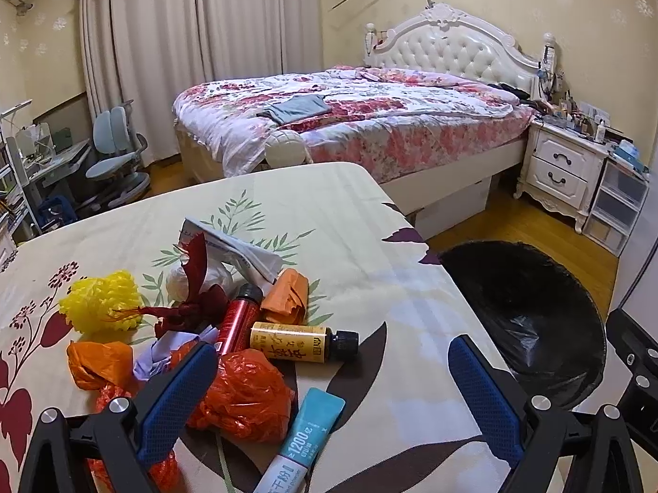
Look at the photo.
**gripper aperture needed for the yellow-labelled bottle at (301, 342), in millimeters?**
Something like 23 mm.

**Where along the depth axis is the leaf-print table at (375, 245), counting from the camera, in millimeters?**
I'd say 285 mm.

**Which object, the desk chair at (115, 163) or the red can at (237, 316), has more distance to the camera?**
The desk chair.

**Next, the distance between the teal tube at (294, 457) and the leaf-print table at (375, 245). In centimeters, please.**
It comes to 20.6 cm.

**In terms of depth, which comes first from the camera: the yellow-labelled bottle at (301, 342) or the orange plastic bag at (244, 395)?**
The orange plastic bag is the nearer one.

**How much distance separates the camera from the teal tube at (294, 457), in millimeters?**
Roughly 129 mm from the viewpoint.

